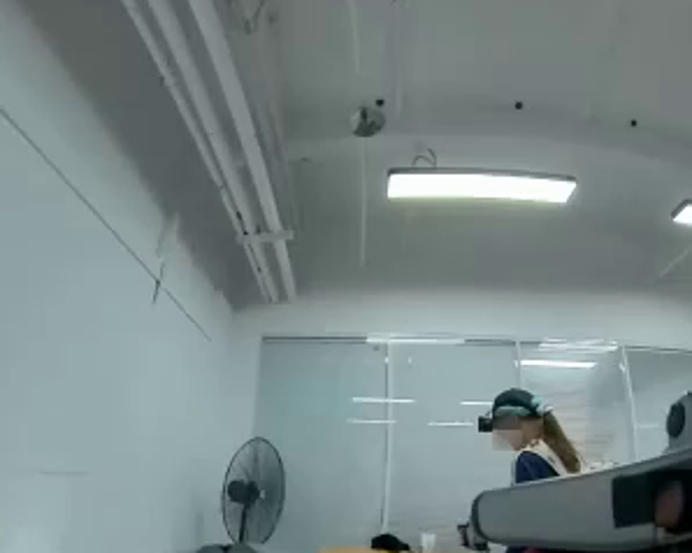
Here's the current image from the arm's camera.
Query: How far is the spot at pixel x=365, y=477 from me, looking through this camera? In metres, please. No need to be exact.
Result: 2.5 m.
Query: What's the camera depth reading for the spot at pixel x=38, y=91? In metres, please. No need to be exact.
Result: 1.0 m.
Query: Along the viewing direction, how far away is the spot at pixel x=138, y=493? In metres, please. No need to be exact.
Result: 1.3 m.
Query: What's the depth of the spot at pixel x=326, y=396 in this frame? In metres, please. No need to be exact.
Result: 2.9 m.
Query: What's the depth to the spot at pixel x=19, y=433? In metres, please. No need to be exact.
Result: 0.7 m.
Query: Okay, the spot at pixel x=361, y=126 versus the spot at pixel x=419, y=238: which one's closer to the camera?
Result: The spot at pixel x=361, y=126.
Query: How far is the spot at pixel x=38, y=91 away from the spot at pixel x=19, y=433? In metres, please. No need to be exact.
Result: 1.3 m.
